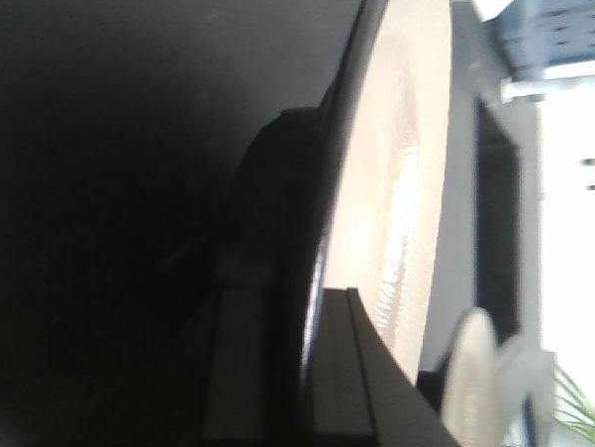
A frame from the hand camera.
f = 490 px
distance camera point <165, 37>
Report lengths in inches.
Answer: approx. 6.8 inches
distance camera point <15, 342>
Report lengths in inches.
Answer: approx. 4.7 inches
distance camera point <177, 32>
Report lengths in inches.
Answer: approx. 7.0 inches
distance camera point <385, 236>
Report lengths in inches.
Answer: approx. 9.1 inches
distance camera point <295, 82>
Report lengths in inches.
Answer: approx. 8.9 inches
distance camera point <341, 413>
Report lengths in inches.
Answer: approx. 2.7 inches
Is the gap between the camera and point <357, 130> smaller than 3 inches? Yes or no?
Answer: no
